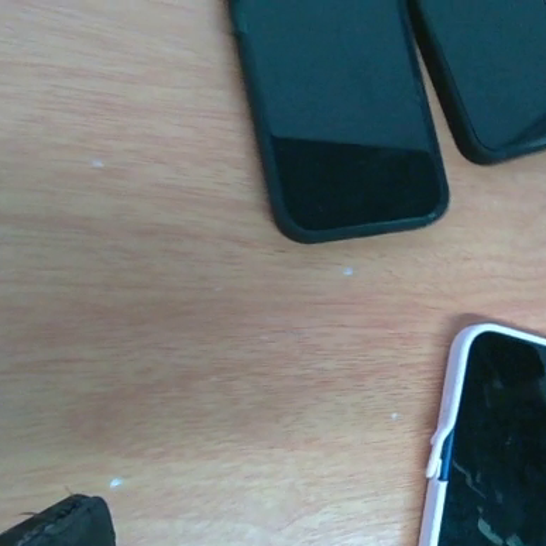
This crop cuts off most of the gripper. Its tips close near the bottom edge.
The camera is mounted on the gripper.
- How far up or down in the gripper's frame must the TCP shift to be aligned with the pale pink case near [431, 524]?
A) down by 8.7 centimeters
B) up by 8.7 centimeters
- A) down by 8.7 centimeters
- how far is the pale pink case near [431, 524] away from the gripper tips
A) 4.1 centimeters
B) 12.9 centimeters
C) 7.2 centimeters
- B) 12.9 centimeters
